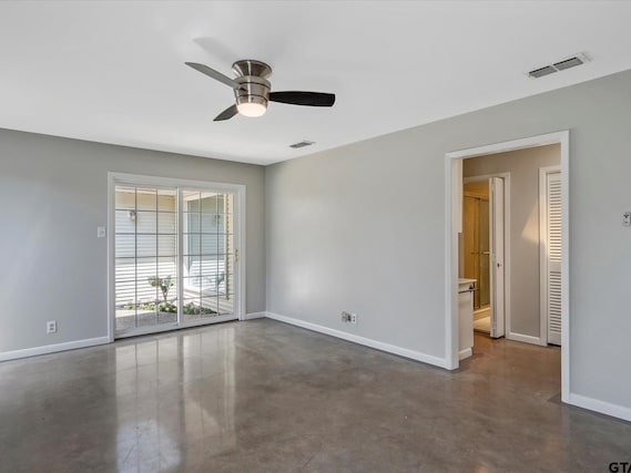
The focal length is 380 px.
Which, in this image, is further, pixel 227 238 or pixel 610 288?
pixel 227 238

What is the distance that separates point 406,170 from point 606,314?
221 cm

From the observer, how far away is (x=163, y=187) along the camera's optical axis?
5.33 m

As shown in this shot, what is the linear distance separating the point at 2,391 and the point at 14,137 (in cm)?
268

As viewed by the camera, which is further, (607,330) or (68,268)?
(68,268)

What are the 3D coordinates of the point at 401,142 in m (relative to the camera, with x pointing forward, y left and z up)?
(4.23, -0.96, 1.05)

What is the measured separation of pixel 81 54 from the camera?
2.44m

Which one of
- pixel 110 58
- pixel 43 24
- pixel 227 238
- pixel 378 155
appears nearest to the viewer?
pixel 43 24

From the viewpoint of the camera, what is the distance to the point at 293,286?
5804 mm

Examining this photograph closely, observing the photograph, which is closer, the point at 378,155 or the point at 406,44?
the point at 406,44

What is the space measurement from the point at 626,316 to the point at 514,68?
1955 mm

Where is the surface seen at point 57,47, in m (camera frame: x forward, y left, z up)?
(2.34, 1.61, 1.18)

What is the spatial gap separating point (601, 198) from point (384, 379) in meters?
2.32

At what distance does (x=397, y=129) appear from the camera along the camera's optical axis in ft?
13.8

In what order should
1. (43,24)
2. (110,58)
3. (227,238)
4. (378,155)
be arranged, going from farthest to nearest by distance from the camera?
(227,238)
(378,155)
(110,58)
(43,24)

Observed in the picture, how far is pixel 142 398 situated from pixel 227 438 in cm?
106

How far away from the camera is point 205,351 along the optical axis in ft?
14.5

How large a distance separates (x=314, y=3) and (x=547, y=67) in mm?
1792

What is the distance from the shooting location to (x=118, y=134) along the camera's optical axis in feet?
14.3

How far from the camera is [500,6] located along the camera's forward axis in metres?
1.97

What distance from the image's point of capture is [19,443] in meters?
2.45

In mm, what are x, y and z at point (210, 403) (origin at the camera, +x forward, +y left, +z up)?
(3041, 851, -1351)

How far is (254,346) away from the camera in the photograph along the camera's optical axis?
462 centimetres
